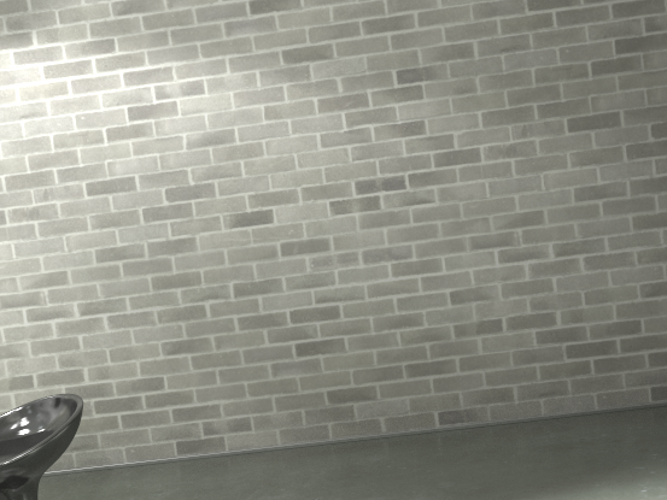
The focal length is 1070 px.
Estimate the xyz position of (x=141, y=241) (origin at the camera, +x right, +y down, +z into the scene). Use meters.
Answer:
(-0.98, -0.04, 5.41)

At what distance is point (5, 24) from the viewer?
5251 millimetres

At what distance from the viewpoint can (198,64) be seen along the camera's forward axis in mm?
5298

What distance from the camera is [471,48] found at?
532cm

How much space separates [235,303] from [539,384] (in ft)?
5.24

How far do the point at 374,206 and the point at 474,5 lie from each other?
3.63 ft

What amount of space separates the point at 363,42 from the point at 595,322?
1.82 meters

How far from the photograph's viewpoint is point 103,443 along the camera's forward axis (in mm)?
5551

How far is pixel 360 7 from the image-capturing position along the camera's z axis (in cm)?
528

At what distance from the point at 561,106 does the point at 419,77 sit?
71cm

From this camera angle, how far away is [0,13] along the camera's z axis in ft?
17.2

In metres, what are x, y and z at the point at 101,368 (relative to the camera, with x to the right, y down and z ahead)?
(-1.20, 0.61, 5.50)

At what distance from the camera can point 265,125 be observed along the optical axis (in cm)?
535

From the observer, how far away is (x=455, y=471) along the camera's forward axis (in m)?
4.96

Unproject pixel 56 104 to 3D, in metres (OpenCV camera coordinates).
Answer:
(-1.40, -0.74, 5.31)

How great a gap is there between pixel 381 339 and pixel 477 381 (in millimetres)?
529

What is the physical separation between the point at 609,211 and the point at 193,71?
2188mm

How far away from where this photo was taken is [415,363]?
18.1 ft
